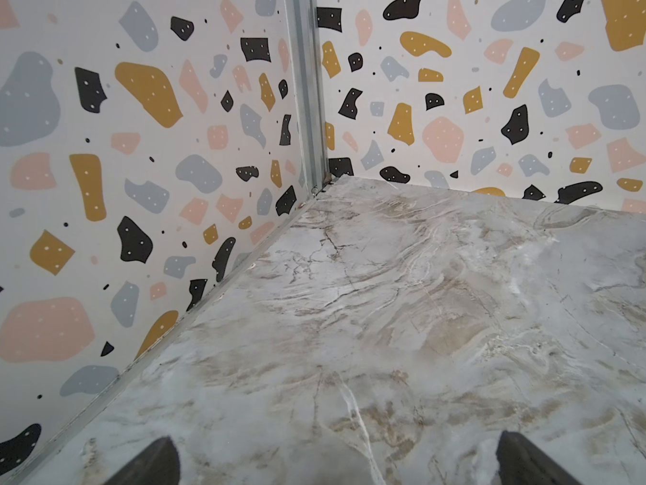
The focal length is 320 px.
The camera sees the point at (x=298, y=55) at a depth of 47.3 cm.
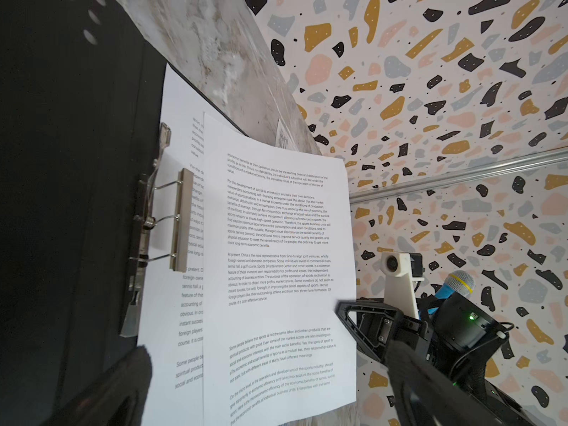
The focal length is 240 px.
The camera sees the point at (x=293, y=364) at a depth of 26.3 cm.
